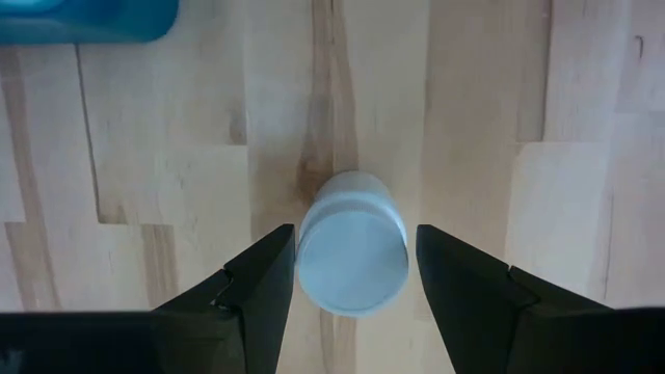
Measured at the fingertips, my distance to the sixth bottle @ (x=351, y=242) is 0.8 centimetres.
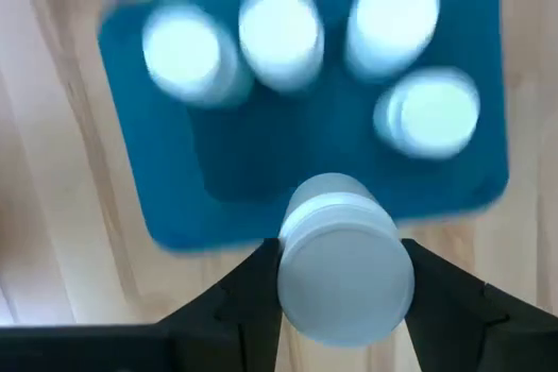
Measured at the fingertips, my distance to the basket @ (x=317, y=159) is 13.3 centimetres.
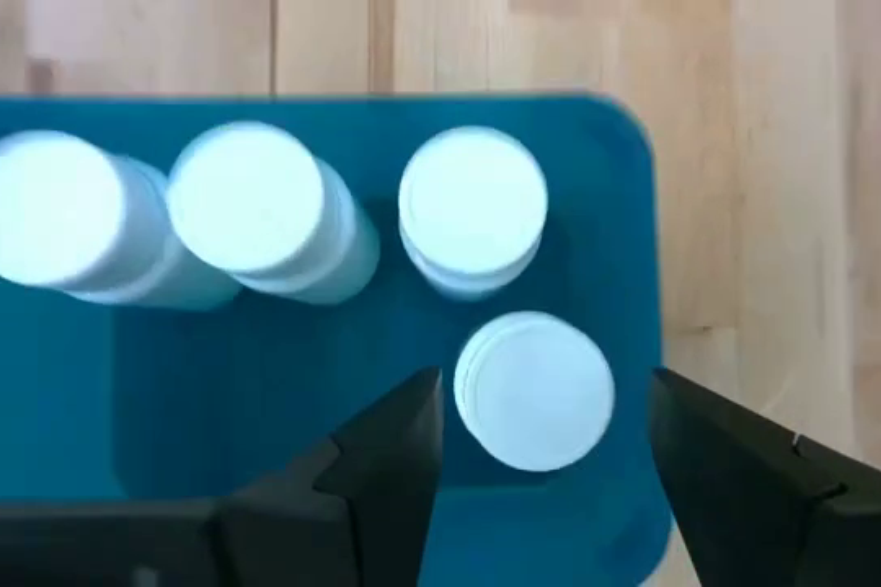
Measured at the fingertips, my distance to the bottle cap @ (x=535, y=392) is 1.5 centimetres.
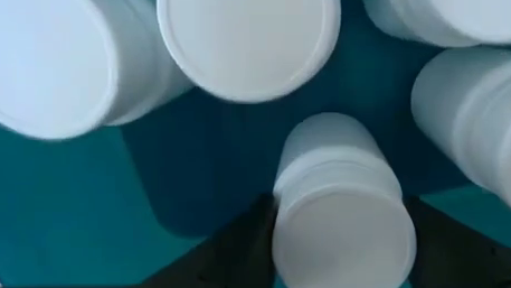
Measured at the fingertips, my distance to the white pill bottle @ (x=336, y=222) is 2.6 centimetres.
